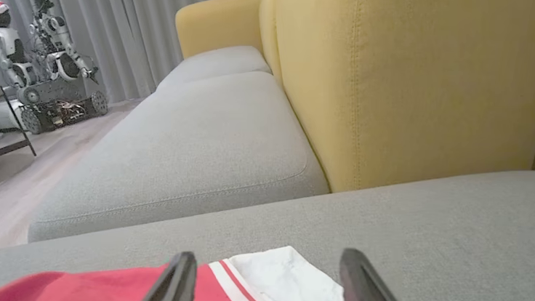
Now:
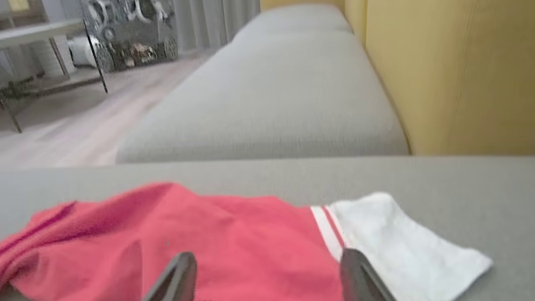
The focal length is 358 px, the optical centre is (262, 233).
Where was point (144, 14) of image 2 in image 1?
[67, 72]
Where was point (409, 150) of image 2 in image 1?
[327, 185]
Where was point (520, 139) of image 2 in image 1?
[422, 163]
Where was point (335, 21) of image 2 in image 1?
[253, 62]
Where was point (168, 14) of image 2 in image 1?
[92, 70]
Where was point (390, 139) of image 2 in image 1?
[305, 177]
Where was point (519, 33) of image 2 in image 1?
[398, 67]
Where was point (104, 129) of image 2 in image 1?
[33, 194]
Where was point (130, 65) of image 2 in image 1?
[58, 123]
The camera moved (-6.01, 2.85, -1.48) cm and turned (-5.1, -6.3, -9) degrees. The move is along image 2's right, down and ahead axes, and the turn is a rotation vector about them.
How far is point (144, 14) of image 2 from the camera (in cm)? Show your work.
Same point in image 1: (67, 72)
Lens distortion: small
With the camera's turn undone = (67, 72) rotated by (5.1, 6.3, 9) degrees = (137, 15)
Disparity in x = 137 - 144 = -7 px, too small to triangulate
Estimated depth ≈ 307.9 cm
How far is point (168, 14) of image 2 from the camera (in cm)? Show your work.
Same point in image 1: (92, 70)
Lens distortion: small
With the camera's turn undone = (92, 70) rotated by (5.1, 6.3, 9) degrees = (161, 16)
Disparity in x = 161 - 168 = -7 px, too small to triangulate
Estimated depth ≈ 311.7 cm
